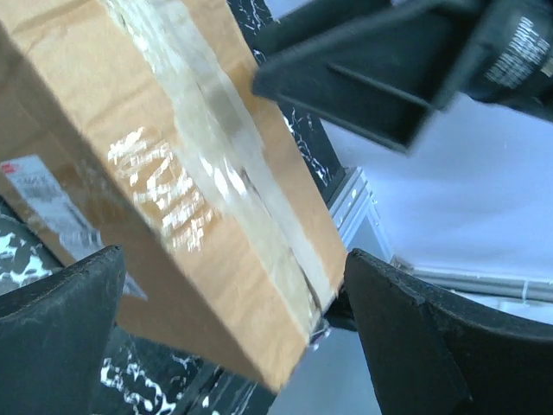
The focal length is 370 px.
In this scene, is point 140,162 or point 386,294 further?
point 140,162

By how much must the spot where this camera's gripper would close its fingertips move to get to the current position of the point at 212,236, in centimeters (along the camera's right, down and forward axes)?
(-1.8, -0.3, 5.6)

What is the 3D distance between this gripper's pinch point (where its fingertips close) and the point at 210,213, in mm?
60

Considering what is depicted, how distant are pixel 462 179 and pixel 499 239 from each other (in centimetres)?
14.7

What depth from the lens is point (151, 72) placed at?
0.177m

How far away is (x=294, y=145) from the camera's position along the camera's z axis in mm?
265

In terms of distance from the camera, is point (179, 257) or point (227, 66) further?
point (227, 66)

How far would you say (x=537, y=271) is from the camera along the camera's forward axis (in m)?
0.727

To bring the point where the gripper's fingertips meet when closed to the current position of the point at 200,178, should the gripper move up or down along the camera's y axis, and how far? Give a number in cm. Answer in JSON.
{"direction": "up", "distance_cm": 3.5}

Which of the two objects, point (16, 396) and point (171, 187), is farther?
point (171, 187)

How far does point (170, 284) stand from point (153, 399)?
0.281 metres

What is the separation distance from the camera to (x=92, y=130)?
0.517 feet

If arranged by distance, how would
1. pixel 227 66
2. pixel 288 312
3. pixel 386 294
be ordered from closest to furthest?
pixel 386 294, pixel 227 66, pixel 288 312

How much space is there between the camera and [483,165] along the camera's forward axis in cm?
62.9

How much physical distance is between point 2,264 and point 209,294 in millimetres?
231

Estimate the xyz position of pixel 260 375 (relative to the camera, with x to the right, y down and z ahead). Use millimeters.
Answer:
(-10, 106, 233)

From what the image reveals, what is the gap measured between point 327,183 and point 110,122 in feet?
1.836

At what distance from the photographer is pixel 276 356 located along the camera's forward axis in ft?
0.788

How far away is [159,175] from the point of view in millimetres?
180

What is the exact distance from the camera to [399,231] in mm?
830

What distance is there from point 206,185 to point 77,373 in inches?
4.63

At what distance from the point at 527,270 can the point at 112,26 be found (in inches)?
31.90

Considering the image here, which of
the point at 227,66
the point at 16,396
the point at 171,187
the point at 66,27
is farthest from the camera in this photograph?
the point at 227,66

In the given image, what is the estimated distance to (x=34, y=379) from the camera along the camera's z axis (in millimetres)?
79

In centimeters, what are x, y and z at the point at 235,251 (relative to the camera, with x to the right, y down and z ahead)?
(-2.4, 2.5, 21.6)

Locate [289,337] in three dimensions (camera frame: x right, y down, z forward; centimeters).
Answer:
(0.8, 8.6, 24.9)

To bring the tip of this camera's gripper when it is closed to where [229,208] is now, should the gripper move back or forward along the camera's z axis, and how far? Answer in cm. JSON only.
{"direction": "forward", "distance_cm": 6.4}
